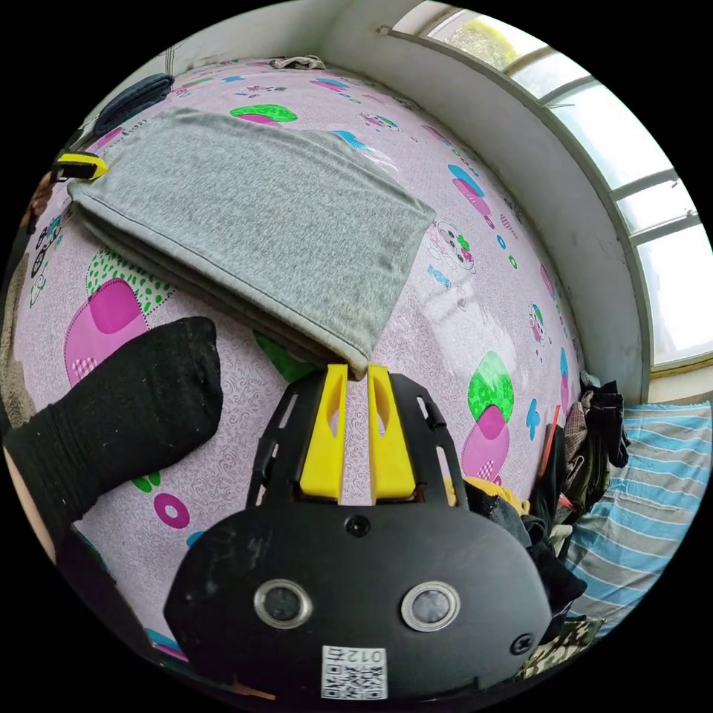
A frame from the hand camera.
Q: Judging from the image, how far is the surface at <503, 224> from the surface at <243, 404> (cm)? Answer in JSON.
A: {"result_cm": 108.6}
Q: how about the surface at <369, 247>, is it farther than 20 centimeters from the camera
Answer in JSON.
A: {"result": true}
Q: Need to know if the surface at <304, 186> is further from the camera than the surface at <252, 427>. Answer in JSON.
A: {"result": true}
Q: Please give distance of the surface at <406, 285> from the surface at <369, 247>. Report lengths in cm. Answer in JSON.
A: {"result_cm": 9.5}
